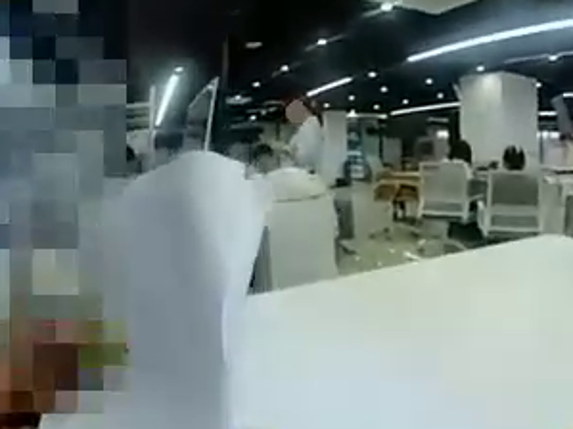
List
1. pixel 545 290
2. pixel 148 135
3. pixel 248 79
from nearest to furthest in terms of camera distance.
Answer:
pixel 545 290 → pixel 148 135 → pixel 248 79

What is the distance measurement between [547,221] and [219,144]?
2917 mm

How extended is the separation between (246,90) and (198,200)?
542.2 cm

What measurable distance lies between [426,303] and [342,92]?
4.956 meters

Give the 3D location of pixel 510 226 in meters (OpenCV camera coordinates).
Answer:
(1.683, 0.070, 2.718)

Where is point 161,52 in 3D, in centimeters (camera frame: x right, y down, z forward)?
(-32.5, -38.9, 90.0)

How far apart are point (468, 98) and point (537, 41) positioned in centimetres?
124.7

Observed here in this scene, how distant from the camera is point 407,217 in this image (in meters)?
4.333

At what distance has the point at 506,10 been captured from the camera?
3.405 meters

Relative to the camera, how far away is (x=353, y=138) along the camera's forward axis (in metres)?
4.970

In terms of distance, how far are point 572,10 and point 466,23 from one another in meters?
1.212

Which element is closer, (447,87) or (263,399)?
(263,399)

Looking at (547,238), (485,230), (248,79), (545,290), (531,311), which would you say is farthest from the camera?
(248,79)

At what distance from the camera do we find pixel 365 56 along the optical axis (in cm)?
495.9

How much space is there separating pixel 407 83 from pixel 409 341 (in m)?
5.088

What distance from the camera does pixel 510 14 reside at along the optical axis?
136.12 inches

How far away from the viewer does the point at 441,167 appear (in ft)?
11.628

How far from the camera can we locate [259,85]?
5.343 m

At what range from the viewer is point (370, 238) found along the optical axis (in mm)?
4438

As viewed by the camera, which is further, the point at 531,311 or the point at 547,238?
the point at 547,238

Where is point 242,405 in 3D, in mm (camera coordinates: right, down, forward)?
(-51, 176, 354)

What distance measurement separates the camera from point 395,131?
4.960m

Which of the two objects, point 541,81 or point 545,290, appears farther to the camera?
point 541,81
